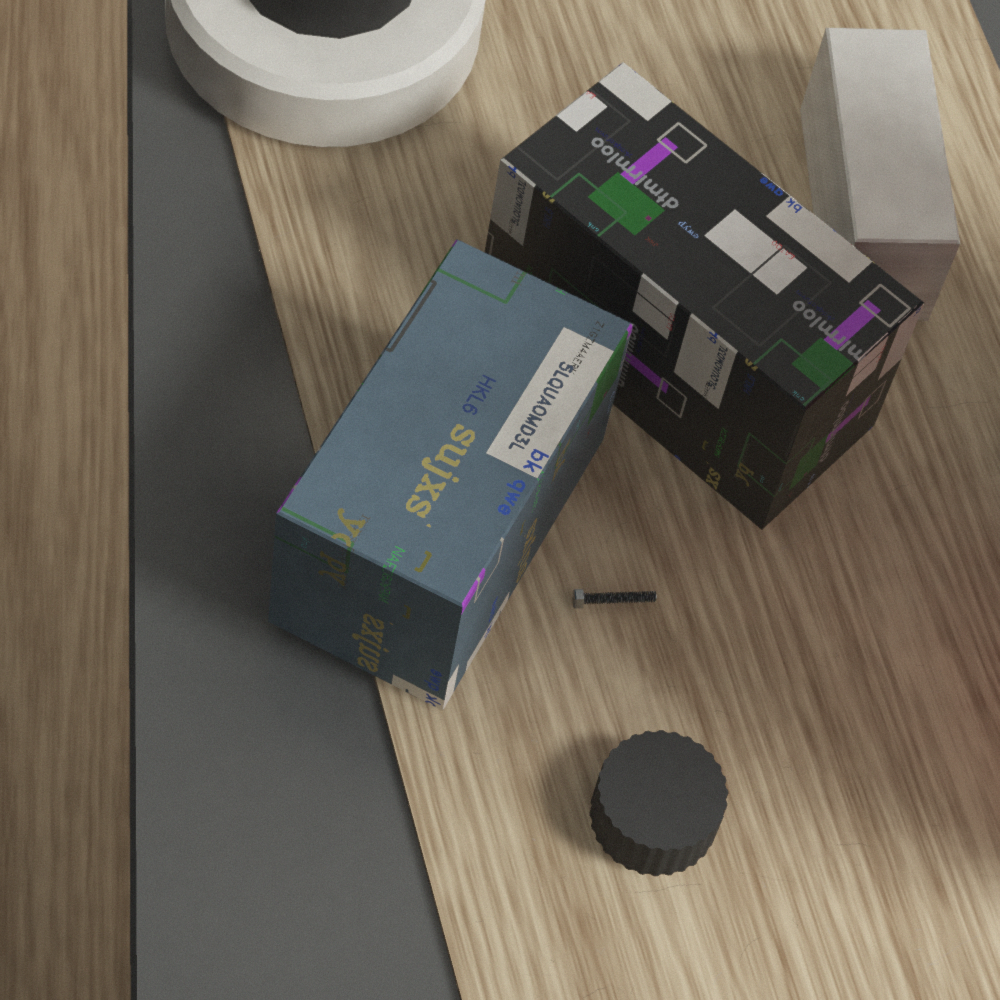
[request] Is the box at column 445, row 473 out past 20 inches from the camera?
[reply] yes
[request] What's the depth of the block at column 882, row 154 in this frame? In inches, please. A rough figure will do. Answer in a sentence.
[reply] It's about 39 inches away.
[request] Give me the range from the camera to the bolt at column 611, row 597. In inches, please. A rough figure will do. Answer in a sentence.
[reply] The depth is 37 inches.
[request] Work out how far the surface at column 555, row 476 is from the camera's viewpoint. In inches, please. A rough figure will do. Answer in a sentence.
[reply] It's roughly 36 inches from the lens.
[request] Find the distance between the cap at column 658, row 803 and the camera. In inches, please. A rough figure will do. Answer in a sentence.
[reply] Its depth is about 35 inches.
